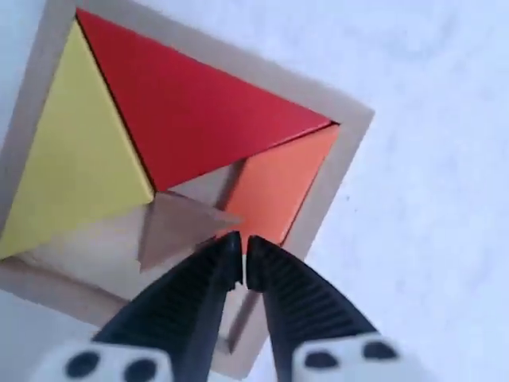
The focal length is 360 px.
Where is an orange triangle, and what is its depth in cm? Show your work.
Location: (279, 186)
Edge pixels: (246, 160), (307, 191)
Size in pixels = sqrt((307 - 246)**2 + (191 - 160)**2) = 68 px
True size ~ 2.7 cm
Distance = focal length * true size / size in pixels = 360 * 2.7 / 68 = 14.3 cm
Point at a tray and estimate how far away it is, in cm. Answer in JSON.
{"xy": [351, 137], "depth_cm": 13.8}
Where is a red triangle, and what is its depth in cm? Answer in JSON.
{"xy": [198, 119], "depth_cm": 13.7}
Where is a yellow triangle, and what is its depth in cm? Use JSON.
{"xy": [71, 152], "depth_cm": 14.0}
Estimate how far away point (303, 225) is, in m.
0.147
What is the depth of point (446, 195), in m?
0.153
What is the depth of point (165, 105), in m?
0.136
